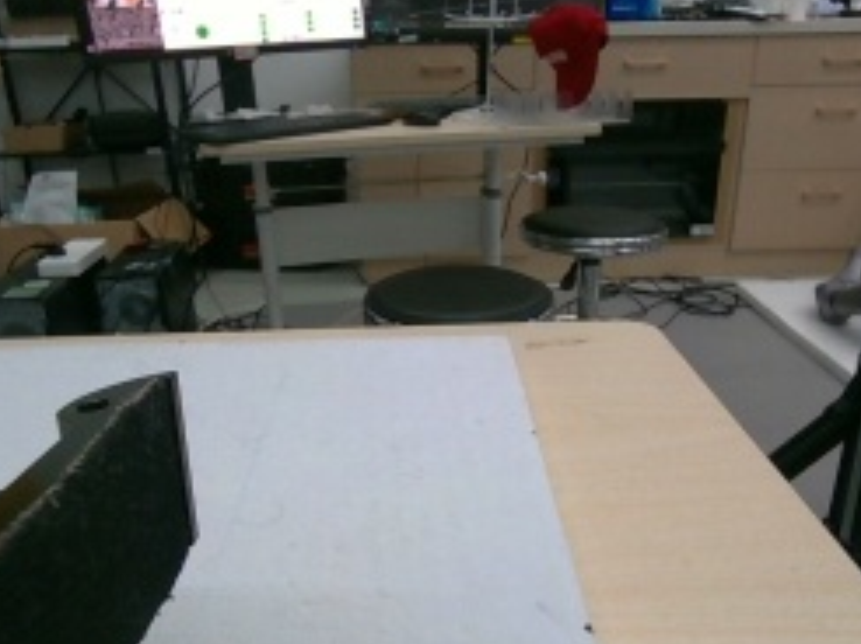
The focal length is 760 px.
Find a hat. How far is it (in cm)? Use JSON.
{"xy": [568, 29], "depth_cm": 150.4}
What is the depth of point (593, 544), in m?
0.302
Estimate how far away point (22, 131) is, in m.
2.864
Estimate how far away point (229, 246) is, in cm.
292.5
